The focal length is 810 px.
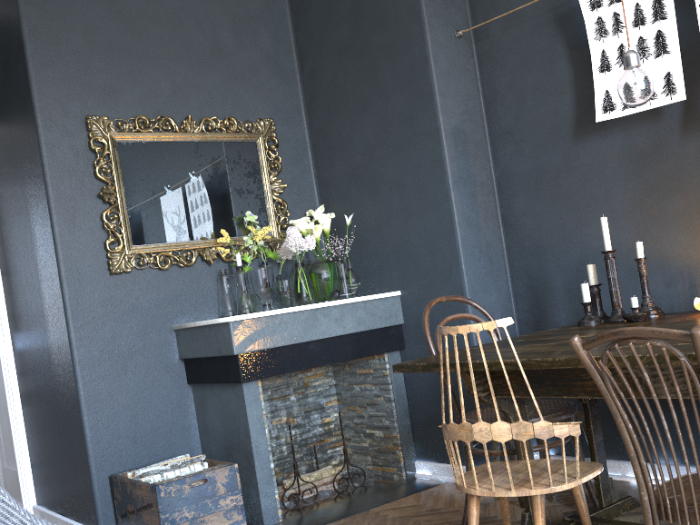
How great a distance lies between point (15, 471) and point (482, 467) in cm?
362

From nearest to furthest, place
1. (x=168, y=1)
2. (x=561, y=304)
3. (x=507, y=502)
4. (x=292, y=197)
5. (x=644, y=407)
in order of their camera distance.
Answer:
(x=507, y=502)
(x=644, y=407)
(x=561, y=304)
(x=168, y=1)
(x=292, y=197)

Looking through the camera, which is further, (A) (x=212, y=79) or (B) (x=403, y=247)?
(A) (x=212, y=79)

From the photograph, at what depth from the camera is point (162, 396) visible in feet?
13.1

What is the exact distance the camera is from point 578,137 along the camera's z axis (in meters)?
3.53

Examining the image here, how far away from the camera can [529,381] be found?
2559 millimetres

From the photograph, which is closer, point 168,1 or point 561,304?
point 561,304

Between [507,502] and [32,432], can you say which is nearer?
[507,502]

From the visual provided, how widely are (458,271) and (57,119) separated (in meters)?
2.02

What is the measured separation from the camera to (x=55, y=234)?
3.80 m

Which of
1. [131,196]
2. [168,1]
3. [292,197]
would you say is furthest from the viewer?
[292,197]

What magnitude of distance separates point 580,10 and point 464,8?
2.25 ft

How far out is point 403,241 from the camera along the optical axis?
4.09 m

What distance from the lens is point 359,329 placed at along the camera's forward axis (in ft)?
13.1

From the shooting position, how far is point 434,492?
148 inches

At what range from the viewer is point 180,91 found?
4261 millimetres

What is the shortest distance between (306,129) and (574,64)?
1.70 m

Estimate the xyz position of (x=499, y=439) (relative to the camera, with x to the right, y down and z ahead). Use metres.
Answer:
(0.41, 0.49, 2.18)

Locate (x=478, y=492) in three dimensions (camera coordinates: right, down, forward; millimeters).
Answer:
(366, 653, 2250)

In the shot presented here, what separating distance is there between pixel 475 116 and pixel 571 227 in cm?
75

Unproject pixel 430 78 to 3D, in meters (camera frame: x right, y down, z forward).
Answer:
(0.38, -0.86, 3.82)

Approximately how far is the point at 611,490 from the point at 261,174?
2.47 meters

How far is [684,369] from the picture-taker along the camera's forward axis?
1.59 metres
